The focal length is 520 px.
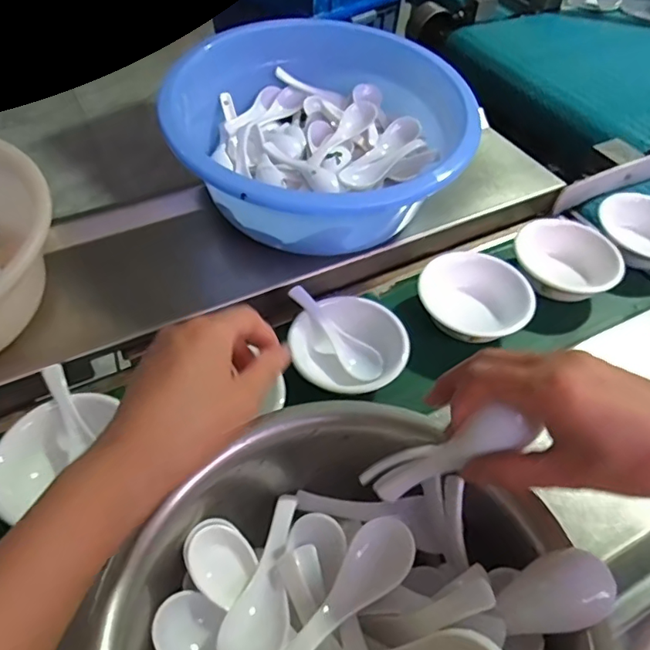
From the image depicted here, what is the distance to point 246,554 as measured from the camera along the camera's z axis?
1.069 feet

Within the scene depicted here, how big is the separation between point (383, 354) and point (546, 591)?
267 mm

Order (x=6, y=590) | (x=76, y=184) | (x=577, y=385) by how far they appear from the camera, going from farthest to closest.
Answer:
(x=76, y=184) → (x=577, y=385) → (x=6, y=590)

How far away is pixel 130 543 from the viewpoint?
28.6 centimetres

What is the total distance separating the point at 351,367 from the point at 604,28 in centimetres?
112.0

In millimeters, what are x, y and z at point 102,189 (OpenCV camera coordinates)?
(-954, -580, 2238)

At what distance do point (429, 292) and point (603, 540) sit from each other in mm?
263

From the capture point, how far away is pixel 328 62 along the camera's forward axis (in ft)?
2.22

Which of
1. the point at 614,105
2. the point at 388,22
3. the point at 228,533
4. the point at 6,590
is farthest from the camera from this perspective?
the point at 388,22

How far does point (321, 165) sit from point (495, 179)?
247 millimetres

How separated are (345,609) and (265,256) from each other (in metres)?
0.41

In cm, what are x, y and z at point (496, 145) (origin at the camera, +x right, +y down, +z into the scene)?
(23.1, -24.1, 70.1)

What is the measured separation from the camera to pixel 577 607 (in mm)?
266

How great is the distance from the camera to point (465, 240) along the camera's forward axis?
662 mm

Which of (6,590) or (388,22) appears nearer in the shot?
(6,590)

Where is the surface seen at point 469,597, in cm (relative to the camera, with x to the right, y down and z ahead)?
(7.4, 13.8, 26.6)

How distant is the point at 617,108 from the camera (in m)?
0.88

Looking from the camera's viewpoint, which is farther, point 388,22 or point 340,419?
point 388,22

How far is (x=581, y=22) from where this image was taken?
1145 millimetres

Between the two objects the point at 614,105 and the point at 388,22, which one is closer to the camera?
the point at 614,105

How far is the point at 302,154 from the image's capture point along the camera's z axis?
59.9 cm

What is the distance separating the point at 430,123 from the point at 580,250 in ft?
0.76

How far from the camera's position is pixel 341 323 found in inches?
20.31
